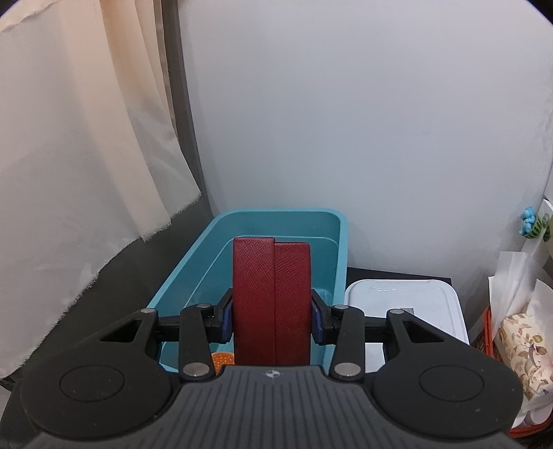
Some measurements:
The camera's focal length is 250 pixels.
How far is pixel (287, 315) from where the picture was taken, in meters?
Roughly 0.115 meters.
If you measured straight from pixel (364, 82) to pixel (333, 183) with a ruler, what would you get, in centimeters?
approx 16.9 centimeters
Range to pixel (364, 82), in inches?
11.5 inches.
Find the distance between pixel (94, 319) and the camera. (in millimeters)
228 millimeters.
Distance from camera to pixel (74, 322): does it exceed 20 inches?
No
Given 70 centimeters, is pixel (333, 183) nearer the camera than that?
Yes
